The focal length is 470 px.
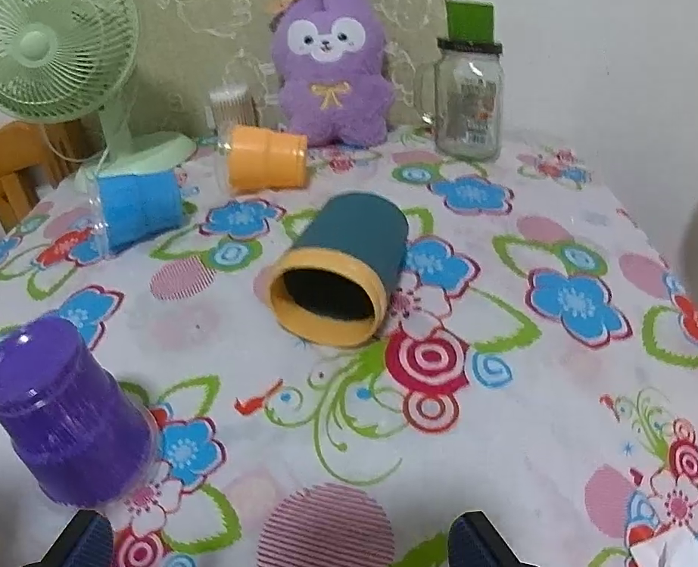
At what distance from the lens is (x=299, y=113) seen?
537mm

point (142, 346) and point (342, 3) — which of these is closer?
point (142, 346)

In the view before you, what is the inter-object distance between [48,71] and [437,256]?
1.432 ft

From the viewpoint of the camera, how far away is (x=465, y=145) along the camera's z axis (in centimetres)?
50.4

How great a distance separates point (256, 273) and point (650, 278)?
32.3 cm

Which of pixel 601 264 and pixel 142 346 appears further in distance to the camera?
pixel 601 264

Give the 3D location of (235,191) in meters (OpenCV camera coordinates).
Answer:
(-0.114, -0.098, 0.467)

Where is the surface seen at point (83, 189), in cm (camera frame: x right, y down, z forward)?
(-33.3, -13.9, 52.9)

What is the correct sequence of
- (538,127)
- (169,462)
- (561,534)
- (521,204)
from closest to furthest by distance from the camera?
(561,534) < (169,462) < (521,204) < (538,127)

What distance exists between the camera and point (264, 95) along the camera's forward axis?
0.62m

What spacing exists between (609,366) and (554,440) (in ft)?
0.25

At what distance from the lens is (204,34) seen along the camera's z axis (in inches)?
22.40

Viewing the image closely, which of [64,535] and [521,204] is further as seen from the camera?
[521,204]

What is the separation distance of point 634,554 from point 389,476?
0.418 feet

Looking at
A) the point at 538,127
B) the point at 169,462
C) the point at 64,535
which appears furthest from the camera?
the point at 538,127

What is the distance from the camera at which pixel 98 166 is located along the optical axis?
1.711 feet

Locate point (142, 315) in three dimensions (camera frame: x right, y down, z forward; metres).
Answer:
(-0.144, 0.019, 0.306)

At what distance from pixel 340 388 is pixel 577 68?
0.59m

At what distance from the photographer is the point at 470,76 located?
46.4 cm

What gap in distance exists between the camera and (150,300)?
0.32m

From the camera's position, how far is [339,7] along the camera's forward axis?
511mm

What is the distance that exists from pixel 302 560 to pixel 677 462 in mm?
207

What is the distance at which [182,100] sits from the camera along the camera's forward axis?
2.053 feet
